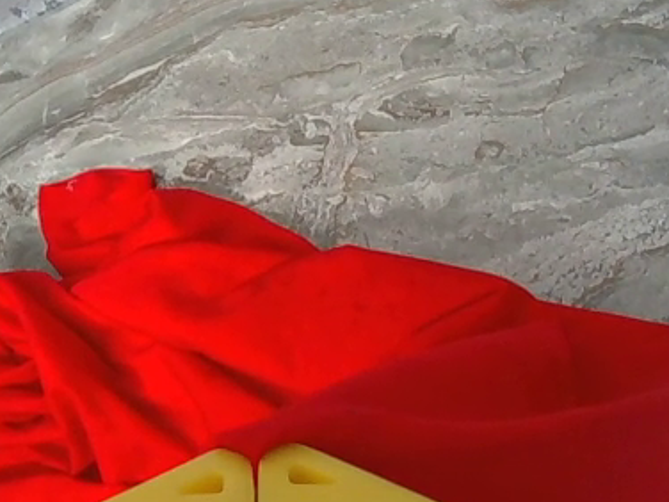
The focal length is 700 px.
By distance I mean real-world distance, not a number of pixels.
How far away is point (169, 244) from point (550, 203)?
0.628ft

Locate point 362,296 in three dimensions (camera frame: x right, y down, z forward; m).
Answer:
(0.011, 0.020, 0.316)

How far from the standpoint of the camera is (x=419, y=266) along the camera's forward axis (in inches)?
12.47

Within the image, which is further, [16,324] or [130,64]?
[130,64]

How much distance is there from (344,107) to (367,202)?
2.55 inches

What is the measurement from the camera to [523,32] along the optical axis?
1.239ft

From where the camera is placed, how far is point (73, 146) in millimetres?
480

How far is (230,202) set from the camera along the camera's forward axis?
1.289ft

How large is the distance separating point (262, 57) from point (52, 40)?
0.214 metres

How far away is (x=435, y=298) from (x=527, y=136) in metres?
0.107

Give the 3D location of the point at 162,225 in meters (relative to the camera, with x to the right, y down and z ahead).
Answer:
(-0.097, -0.014, 0.382)

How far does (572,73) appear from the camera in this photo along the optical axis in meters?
0.359

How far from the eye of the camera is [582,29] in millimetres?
366

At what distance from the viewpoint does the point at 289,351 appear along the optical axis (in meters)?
0.315

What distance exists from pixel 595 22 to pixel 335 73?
141 mm

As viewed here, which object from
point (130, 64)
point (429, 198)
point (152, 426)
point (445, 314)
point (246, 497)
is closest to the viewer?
point (246, 497)

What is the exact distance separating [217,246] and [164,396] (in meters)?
0.080

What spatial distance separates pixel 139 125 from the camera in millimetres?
462

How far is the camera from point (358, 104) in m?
0.401

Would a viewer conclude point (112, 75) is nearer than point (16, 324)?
No

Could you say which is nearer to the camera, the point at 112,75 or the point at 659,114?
the point at 659,114

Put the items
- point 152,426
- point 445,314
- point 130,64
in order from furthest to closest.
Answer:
point 130,64
point 152,426
point 445,314

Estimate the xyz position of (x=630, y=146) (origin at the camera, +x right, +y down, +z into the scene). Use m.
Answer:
(0.135, -0.048, 0.335)
